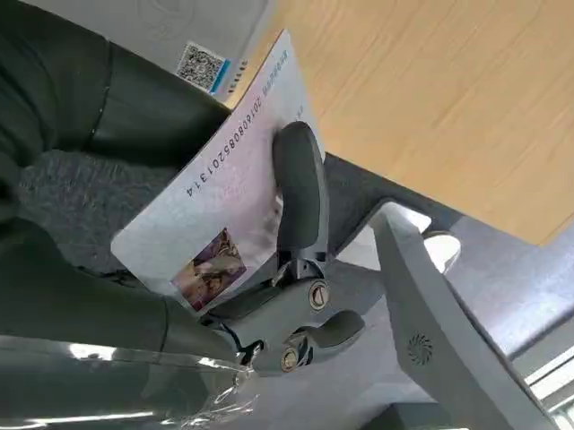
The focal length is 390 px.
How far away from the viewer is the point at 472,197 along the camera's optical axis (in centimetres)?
40.8

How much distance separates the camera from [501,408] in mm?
957

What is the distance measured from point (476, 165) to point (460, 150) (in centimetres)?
3.4

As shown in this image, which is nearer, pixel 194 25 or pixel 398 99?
pixel 194 25

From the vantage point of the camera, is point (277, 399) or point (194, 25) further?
point (277, 399)

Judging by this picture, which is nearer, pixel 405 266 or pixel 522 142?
pixel 522 142

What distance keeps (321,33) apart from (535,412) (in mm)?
1204

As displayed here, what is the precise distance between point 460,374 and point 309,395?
1603mm

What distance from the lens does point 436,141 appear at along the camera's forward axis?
1.123ft

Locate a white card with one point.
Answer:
(218,210)

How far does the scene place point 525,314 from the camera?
255.3 centimetres

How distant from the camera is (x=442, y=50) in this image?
28.4 centimetres

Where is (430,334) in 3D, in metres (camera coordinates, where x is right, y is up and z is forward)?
(0.437, -0.363, 1.167)

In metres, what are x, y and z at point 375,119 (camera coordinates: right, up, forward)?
(0.071, 0.076, 0.310)

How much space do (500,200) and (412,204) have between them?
1.133 m

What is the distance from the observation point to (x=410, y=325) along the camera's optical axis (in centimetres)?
124.1

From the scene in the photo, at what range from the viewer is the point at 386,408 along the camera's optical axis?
2965 millimetres

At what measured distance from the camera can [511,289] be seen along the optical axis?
2.263 meters
